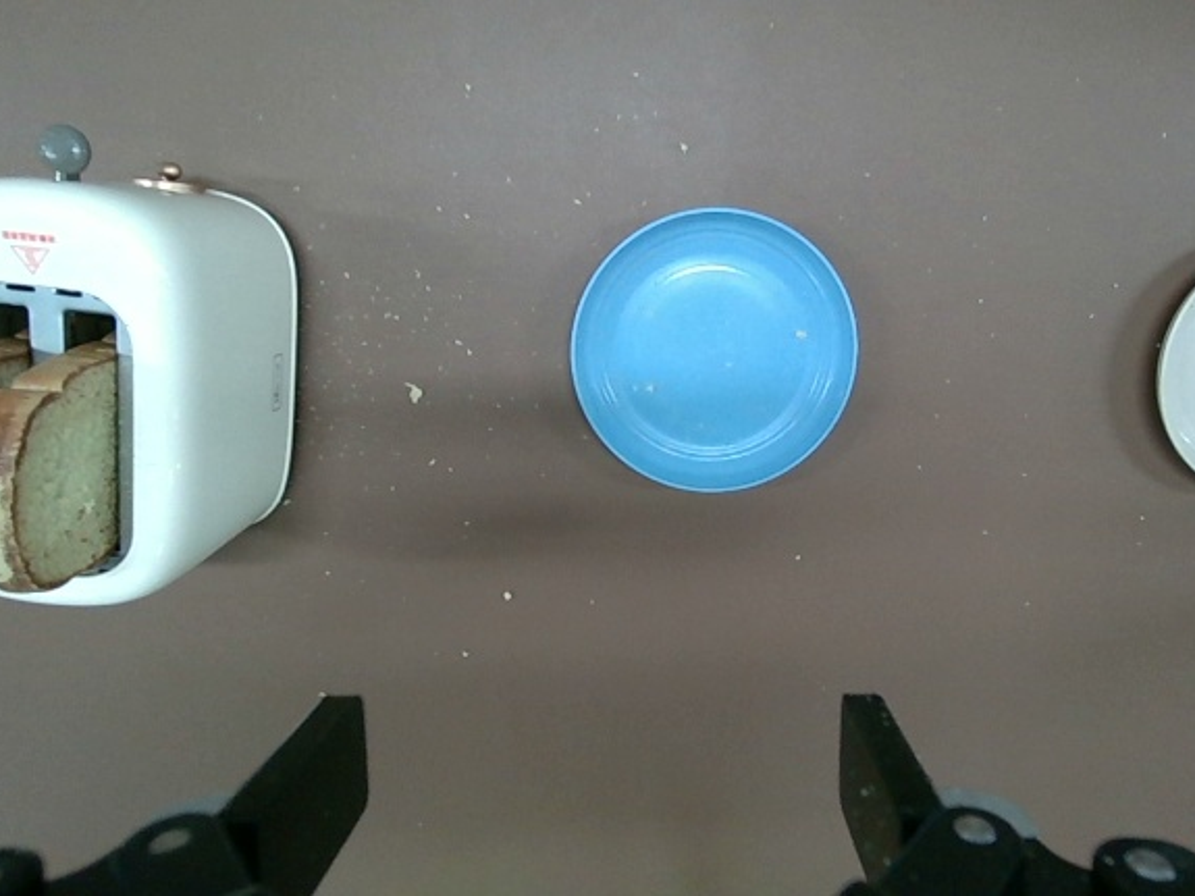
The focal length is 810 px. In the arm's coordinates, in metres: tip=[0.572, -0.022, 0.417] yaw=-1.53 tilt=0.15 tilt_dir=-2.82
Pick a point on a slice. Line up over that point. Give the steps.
Slice: at (52, 443)
Where the gripper would land: (617, 357)
Error right in the picture ≈ -0.254 m
Error up in the picture ≈ 0.003 m
Picture right, in the arm's axes = (cos(yaw), sin(yaw)) = (cos(-1.53), sin(-1.53)) = (0.041, -0.999)
Picture up, in the arm's axes = (-sin(yaw), cos(yaw)) = (0.999, 0.041)
Move = error right × picture right + error up × picture up = -0.254 × (0.041, -0.999) + 0.003 × (0.999, 0.041) = (-0.007, 0.254) m
Target = tip + move = (0.572, -0.022) + (-0.007, 0.254) = (0.565, 0.232) m
Length of the move = √((-0.007)² + 0.254²) = 0.254 m
Lined up to begin with (within 0.02 m)? 0.254 ≥ 0.02, so no
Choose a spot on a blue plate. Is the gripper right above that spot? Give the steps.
Blue plate: at (713, 333)
Where the gripper would land: (617, 357)
Error right in the picture ≈ 0.070 m
Error up in the picture ≈ 0.014 m
Picture right, in the arm's axes = (cos(yaw), sin(yaw)) = (cos(-1.53), sin(-1.53)) = (0.041, -0.999)
Picture up, in the arm's axes = (-sin(yaw), cos(yaw)) = (0.999, 0.041)
Move = error right × picture right + error up × picture up = 0.070 × (0.041, -0.999) + 0.014 × (0.999, 0.041) = (0.017, -0.069) m
Target = tip + move = (0.572, -0.022) + (0.017, -0.069) = (0.589, -0.091) m
Length of the move = √(0.017² + (-0.069)²) = 0.071 m
Lined up (within 0.02 m)? 0.071 ≥ 0.02, so no
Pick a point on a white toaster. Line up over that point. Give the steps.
White toaster: at (173, 262)
Where the gripper would land: (617, 357)
Error right in the picture ≈ -0.220 m
Error up in the picture ≈ 0.080 m
Picture right, in the arm's axes = (cos(yaw), sin(yaw)) = (cos(-1.53), sin(-1.53)) = (0.041, -0.999)
Picture up, in the arm's axes = (-sin(yaw), cos(yaw)) = (0.999, 0.041)
Move = error right × picture right + error up × picture up = -0.220 × (0.041, -0.999) + 0.080 × (0.999, 0.041) = (0.071, 0.223) m
Target = tip + move = (0.572, -0.022) + (0.071, 0.223) = (0.643, 0.201) m
Length of the move = √(0.071² + 0.223²) = 0.234 m
Lined up to begin with (within 0.02 m)? 0.234 ≥ 0.02, so no
